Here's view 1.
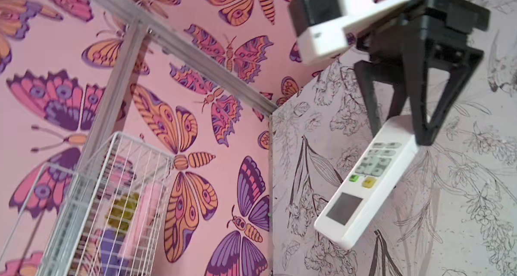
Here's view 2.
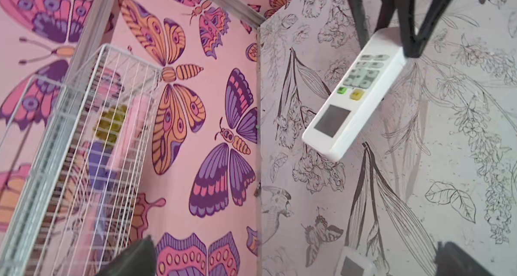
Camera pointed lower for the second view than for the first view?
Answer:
yes
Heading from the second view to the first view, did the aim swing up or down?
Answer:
up
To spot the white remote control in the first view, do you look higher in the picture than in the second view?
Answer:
no
